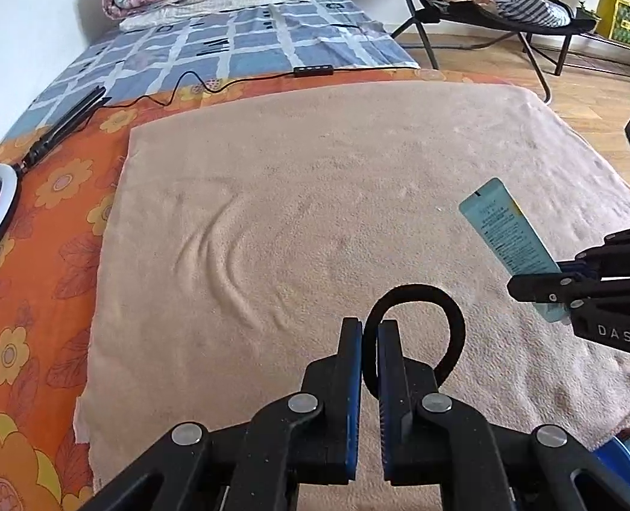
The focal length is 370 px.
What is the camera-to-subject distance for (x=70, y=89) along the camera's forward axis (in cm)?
72.2

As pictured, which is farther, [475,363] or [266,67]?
[266,67]

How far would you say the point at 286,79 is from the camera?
22.24 inches

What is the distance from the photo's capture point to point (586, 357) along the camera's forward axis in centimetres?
24.0

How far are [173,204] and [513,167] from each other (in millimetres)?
390

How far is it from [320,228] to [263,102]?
0.818ft

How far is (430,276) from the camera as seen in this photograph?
0.978 ft

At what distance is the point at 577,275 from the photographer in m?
0.170

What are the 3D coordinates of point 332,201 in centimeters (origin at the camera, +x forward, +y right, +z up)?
(35.8, 1.7, 5.2)

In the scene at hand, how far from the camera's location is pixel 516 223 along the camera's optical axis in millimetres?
197

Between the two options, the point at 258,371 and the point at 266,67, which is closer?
the point at 258,371

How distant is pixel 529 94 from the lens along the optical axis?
0.533m

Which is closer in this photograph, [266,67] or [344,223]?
[344,223]

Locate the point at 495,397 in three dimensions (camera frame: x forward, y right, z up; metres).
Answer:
(0.231, 0.126, -0.105)

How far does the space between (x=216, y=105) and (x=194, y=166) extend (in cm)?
13.5

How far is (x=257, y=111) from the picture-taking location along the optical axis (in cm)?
46.8

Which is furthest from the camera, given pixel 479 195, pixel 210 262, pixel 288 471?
pixel 210 262

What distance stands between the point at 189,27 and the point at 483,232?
1105 mm

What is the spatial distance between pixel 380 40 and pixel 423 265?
681mm

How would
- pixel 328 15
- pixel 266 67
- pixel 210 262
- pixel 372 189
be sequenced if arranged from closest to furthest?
pixel 210 262
pixel 372 189
pixel 266 67
pixel 328 15

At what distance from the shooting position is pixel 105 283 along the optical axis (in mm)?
305

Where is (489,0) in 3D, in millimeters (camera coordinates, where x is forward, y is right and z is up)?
(961, 576, 892)

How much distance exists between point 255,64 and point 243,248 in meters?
0.517
